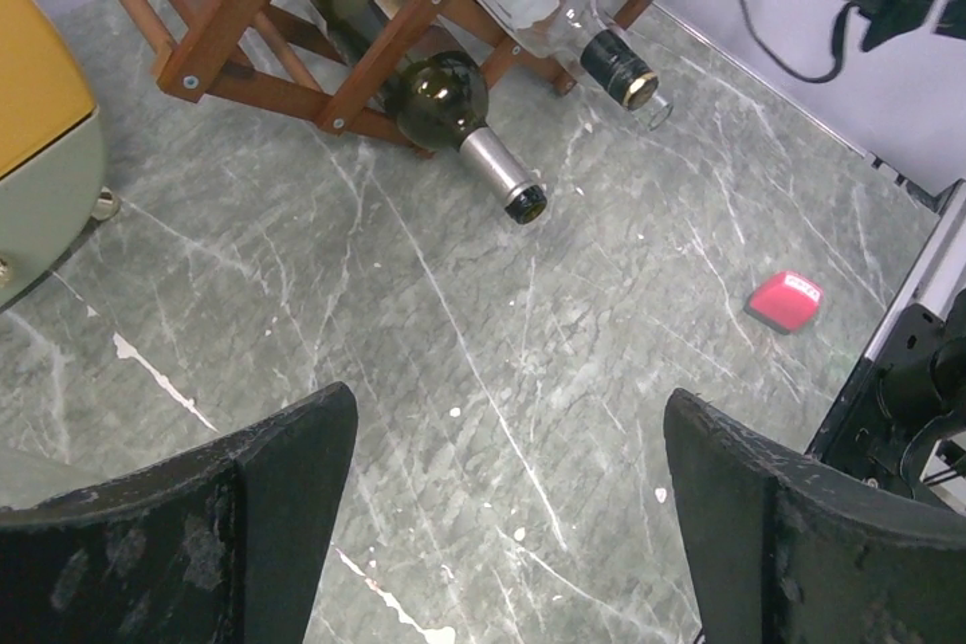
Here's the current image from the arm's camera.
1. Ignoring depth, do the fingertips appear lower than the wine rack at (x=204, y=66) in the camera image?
yes
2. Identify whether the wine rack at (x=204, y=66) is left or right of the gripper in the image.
left
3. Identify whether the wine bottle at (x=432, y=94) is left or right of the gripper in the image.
left
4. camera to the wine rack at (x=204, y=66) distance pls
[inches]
11.8
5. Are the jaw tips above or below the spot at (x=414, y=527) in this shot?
above
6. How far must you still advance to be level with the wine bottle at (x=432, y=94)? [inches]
11.5
